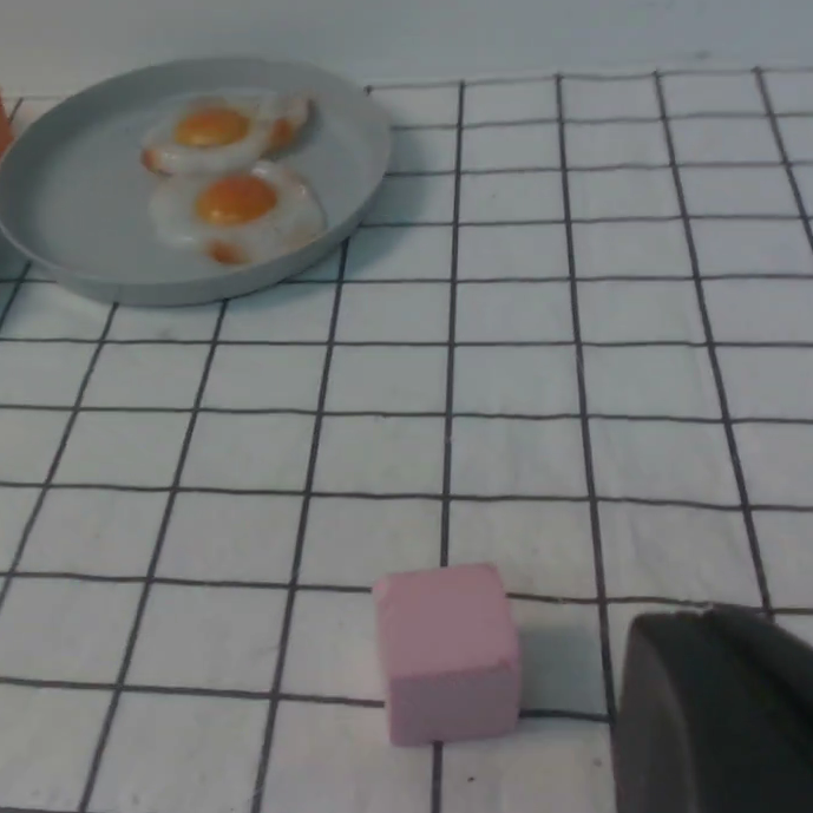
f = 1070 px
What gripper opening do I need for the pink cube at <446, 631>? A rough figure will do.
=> 0.04 m
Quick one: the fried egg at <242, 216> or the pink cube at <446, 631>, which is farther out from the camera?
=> the fried egg
